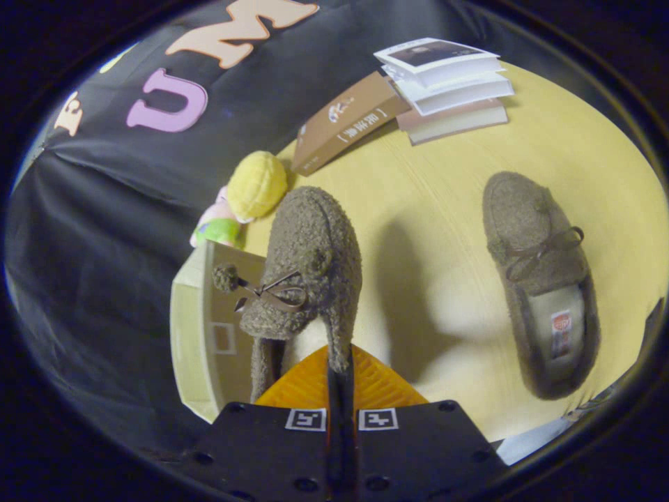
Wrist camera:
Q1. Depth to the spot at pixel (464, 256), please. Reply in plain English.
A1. From where the picture was taken, the spot at pixel (464, 256) is about 216 mm away.

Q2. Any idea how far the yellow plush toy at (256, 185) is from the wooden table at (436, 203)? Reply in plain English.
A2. The yellow plush toy at (256, 185) and the wooden table at (436, 203) are 344 mm apart.

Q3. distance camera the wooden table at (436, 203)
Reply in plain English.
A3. Along the camera's viewing axis, the wooden table at (436, 203) is 258 mm out.

